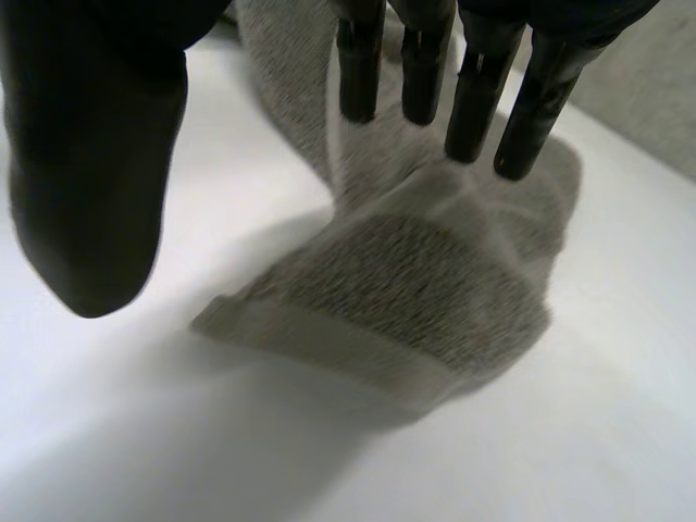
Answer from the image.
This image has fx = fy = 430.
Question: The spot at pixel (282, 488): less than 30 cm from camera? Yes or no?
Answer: yes

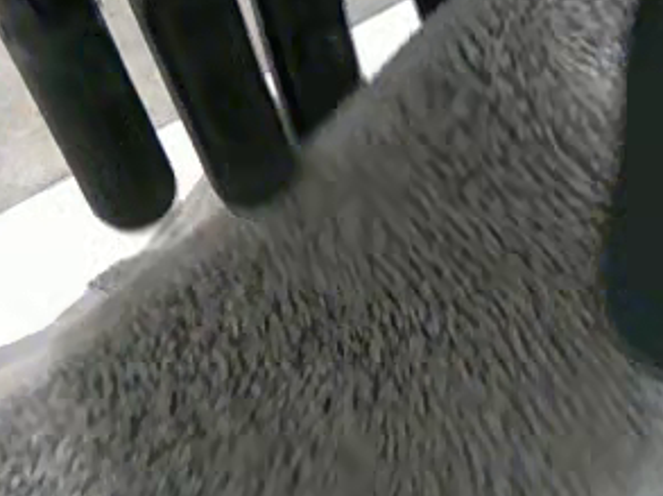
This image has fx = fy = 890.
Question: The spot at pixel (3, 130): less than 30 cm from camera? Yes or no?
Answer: no

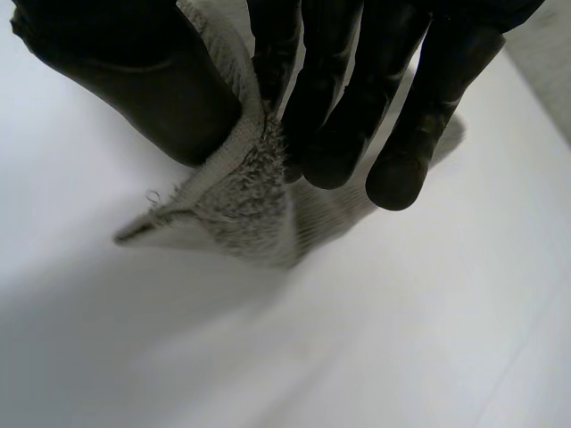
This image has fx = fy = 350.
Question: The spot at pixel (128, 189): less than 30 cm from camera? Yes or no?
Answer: yes

